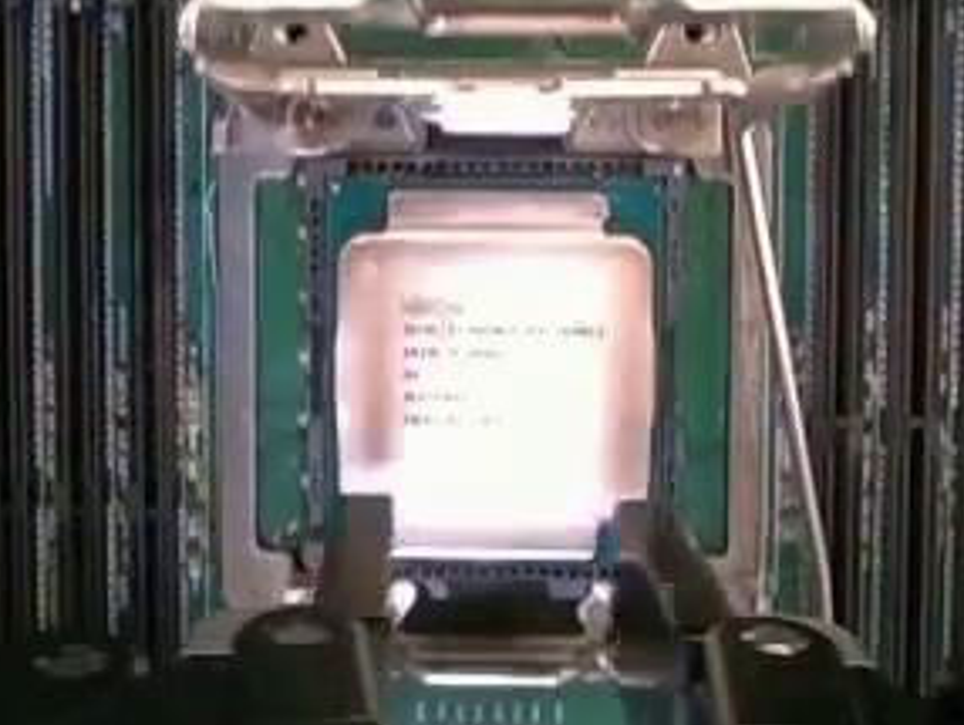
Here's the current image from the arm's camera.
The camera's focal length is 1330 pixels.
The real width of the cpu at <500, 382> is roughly 43 millimetres.
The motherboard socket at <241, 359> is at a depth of 186 millimetres.
